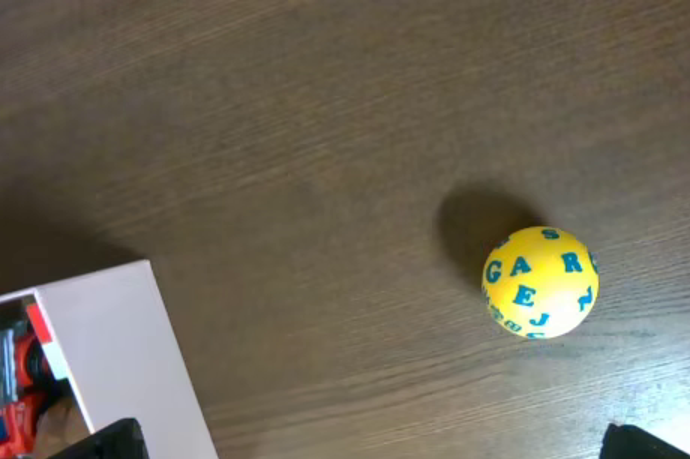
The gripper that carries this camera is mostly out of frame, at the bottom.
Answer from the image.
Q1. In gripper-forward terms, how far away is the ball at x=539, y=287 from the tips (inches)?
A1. ~6.4 inches

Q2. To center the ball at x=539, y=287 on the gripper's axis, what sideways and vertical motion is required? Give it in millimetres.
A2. 85 millimetres to the right / 47 millimetres down

